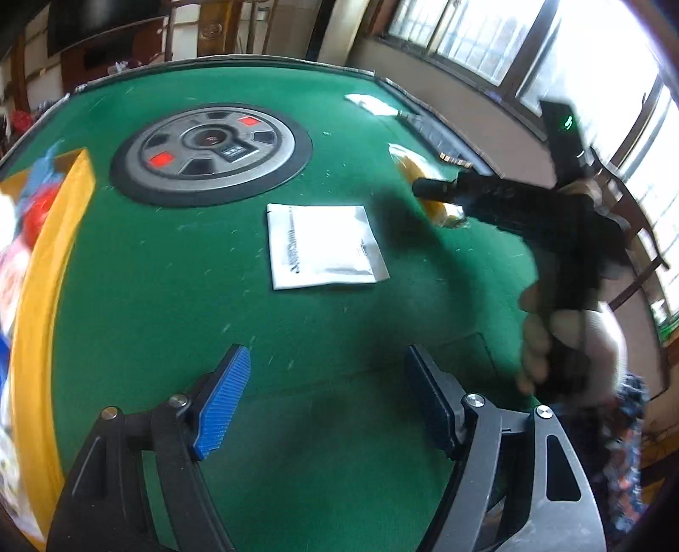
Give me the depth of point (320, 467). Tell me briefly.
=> Along the camera's viewing axis, point (320, 467) is 11.4 centimeters out.
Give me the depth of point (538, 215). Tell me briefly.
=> Along the camera's viewing axis, point (538, 215) is 10.1 centimeters out.
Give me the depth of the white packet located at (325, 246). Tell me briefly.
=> Along the camera's viewing axis, the white packet located at (325, 246) is 19.1 centimeters out.
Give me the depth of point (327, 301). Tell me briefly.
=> Along the camera's viewing axis, point (327, 301) is 16.9 centimeters out.
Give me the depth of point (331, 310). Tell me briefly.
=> Along the camera's viewing axis, point (331, 310) is 16.6 centimeters out.
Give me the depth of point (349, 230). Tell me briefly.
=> Along the camera's viewing axis, point (349, 230) is 20.7 centimeters out.
